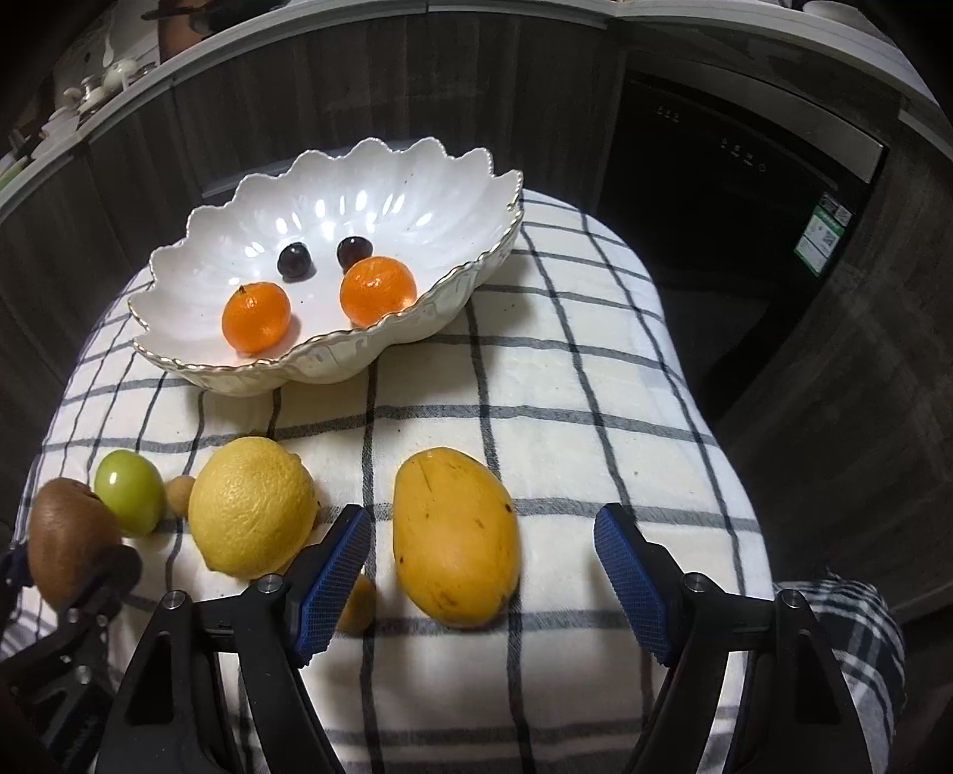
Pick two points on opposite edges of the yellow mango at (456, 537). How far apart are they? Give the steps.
Real size ≈ 4.7 cm
Endpoints: (393, 540), (518, 535)
Size in pixels = √((518 - 393)² + (540 - 535)²) = 125 px
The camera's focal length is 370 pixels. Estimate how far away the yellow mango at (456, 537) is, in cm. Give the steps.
Depth = focal length × real size / size in pixels = 370 × 4.7 / 125 = 13.9 cm
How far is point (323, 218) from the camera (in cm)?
28.7
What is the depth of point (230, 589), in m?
0.131
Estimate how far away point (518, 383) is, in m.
0.205
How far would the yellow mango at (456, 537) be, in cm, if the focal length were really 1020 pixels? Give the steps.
Depth = focal length × real size / size in pixels = 1020 × 4.7 / 125 = 38.4 cm
